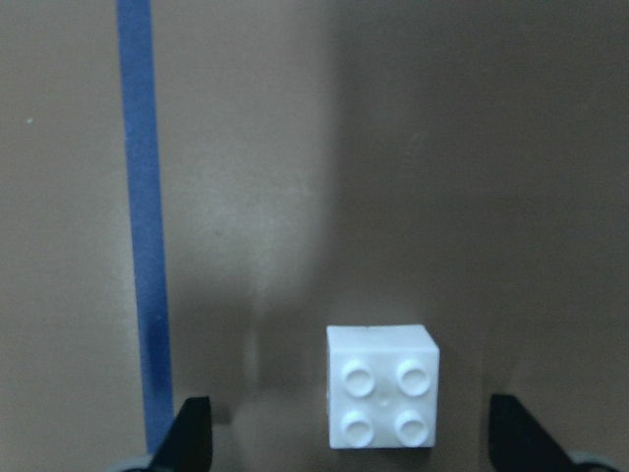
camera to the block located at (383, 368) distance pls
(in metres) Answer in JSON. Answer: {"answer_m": 0.138}
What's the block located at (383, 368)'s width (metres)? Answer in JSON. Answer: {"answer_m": 0.033}
